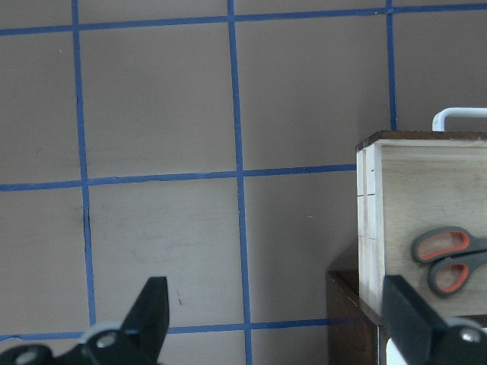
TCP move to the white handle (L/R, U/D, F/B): Right: 23.0 cm, up: 11.4 cm and forward: 26.7 cm.
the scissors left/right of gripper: Right.
